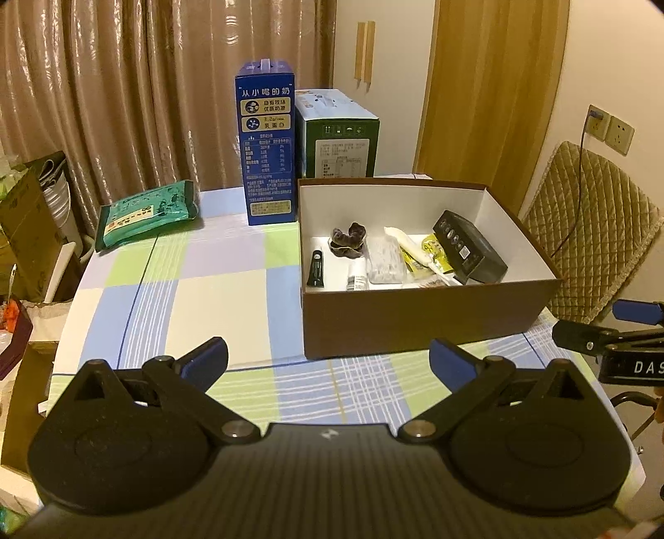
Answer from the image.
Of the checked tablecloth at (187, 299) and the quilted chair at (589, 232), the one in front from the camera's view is the checked tablecloth.
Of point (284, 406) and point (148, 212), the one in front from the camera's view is point (284, 406).
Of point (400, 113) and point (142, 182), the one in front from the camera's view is point (400, 113).
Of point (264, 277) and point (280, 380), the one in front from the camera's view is point (280, 380).
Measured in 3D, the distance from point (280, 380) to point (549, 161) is 0.95 m.
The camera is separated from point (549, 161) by 0.74 m.
